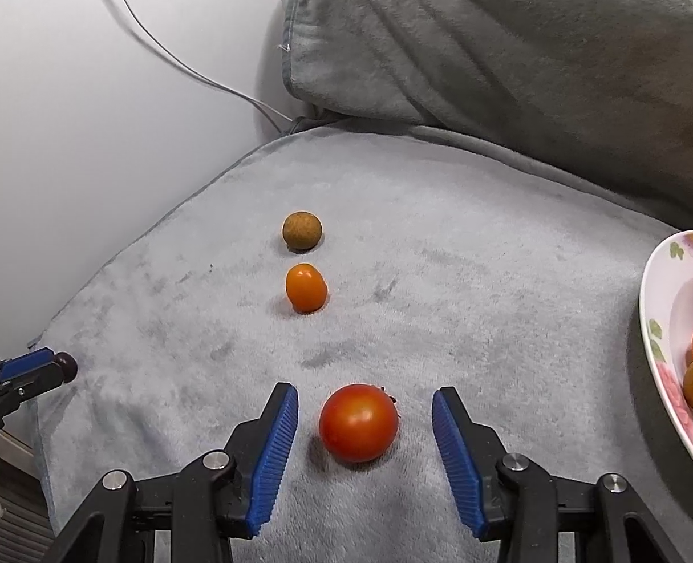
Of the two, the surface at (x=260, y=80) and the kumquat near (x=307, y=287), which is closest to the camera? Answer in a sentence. The kumquat near (x=307, y=287) is in front.
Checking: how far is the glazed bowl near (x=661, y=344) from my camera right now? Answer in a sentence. That's 0.108 m.
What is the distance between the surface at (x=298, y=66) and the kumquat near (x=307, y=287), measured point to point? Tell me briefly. Around 0.284 m, point to point.
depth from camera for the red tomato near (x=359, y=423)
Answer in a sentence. The camera is 0.121 m from the red tomato near (x=359, y=423).
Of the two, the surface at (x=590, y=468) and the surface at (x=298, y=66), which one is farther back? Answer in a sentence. The surface at (x=298, y=66) is further away.
